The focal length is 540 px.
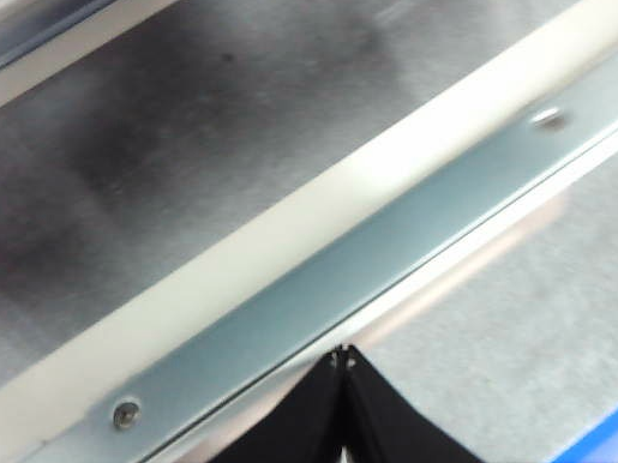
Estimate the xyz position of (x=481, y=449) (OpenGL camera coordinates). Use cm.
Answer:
(8.7, -11.0, -26.8)

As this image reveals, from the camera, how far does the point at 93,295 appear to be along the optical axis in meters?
0.25

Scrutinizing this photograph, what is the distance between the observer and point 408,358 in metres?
0.26

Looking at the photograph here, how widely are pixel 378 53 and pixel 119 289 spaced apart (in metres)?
0.16

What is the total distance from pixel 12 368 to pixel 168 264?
0.08 meters

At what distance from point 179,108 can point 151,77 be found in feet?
0.06

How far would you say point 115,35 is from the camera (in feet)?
0.80

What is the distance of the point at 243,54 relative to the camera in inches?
9.81

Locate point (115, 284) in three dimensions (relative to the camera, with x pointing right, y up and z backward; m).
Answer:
(-0.085, -0.024, -0.246)

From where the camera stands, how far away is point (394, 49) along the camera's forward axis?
256mm

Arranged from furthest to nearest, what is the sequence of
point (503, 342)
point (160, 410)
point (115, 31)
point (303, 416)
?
point (503, 342)
point (115, 31)
point (160, 410)
point (303, 416)

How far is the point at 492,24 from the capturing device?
0.26 metres

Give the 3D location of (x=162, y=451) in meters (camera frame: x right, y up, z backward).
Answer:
(-0.050, -0.076, -0.190)

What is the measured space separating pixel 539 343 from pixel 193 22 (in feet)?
0.73

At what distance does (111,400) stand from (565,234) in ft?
0.72

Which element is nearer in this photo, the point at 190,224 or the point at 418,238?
the point at 418,238

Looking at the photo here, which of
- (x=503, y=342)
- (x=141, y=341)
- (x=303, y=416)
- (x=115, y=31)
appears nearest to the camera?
(x=303, y=416)

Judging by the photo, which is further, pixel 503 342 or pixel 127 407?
pixel 503 342

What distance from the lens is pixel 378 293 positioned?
0.20 metres

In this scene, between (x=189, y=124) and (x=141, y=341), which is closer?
(x=141, y=341)

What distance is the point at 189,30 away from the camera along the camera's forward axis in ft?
0.81

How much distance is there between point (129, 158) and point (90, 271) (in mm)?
52

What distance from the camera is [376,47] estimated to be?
0.26m
